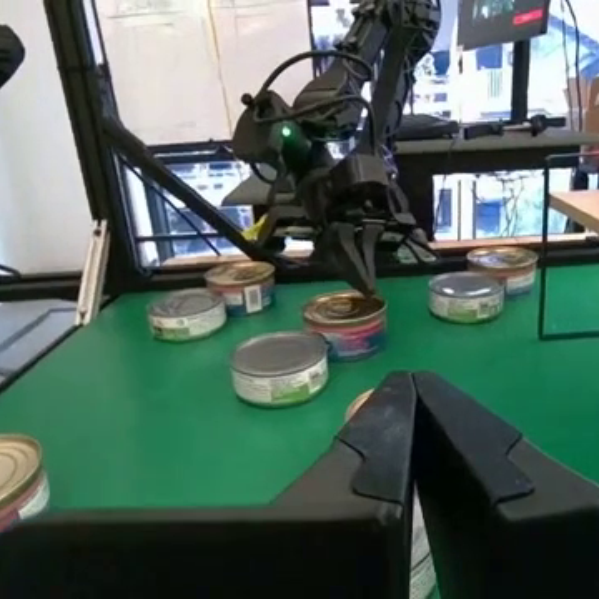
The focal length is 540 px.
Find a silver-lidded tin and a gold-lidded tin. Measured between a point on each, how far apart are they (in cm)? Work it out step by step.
Silver-lidded tin: pixel (465, 292), depth ~ 59.5 cm
Gold-lidded tin: pixel (240, 280), depth ~ 66.1 cm
Difference across the image ~ 26.2 cm
Depth difference = 66.1 - 59.5 = 6.6 cm
Straight-line distance = sqrt(difference across the image**2 + depth difference**2) = sqrt(26.2**2 + 6.6**2) = 27.0 cm
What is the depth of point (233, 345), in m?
0.579
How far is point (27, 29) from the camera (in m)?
2.745
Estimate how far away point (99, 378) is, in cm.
52.2
